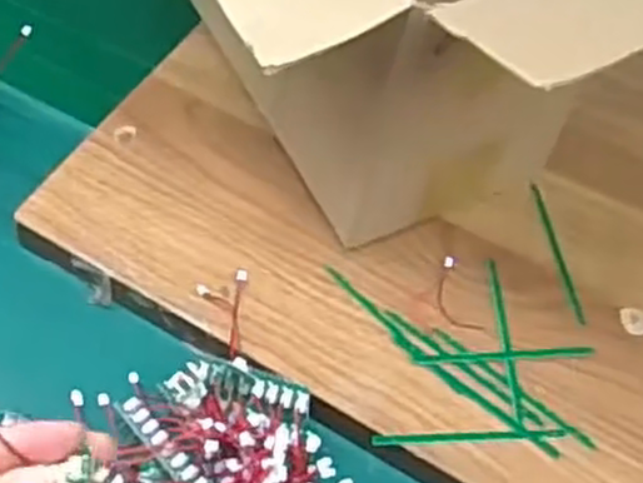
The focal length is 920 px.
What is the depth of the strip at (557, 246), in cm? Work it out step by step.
Endpoints: (532, 184), (582, 325)
Actual size ≈ 7.9 cm
Apparent size = √((582 - 532)² + (325 - 184)²) = 150 px
Distance = focal length × actual size / apparent size = 920 × 7.9 / 150 = 48.5 cm
